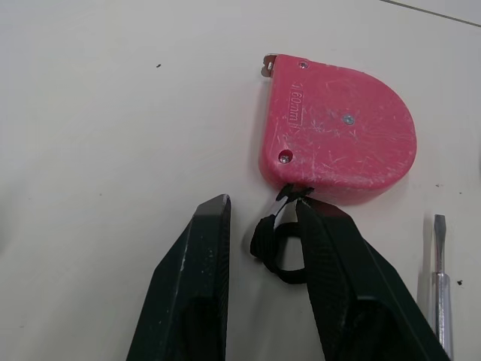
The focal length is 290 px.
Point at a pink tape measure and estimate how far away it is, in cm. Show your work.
Position in the image: (342, 138)
Opposite edges: (266, 119), (416, 153)
Size in pixels = sqrt((416 - 266)^2 + (153 - 119)^2) = 154 px
True size: about 5.8 cm
Distance = focal length * true size / size in pixels = 290 * 5.8 / 154 = 10.9 cm
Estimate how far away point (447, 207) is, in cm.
11.8
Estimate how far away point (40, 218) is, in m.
0.100
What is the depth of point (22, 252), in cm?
9.5
